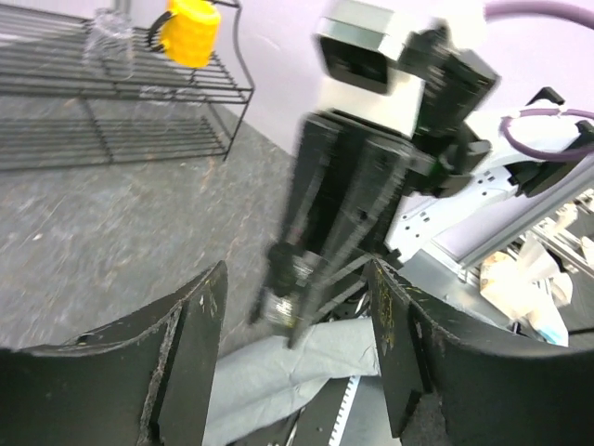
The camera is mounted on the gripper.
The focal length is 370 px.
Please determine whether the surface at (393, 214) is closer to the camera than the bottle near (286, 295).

No

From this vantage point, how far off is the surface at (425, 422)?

~85 millimeters

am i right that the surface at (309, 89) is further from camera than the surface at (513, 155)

Yes

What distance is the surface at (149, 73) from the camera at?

~754 millimeters

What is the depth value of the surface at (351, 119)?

~218 millimeters

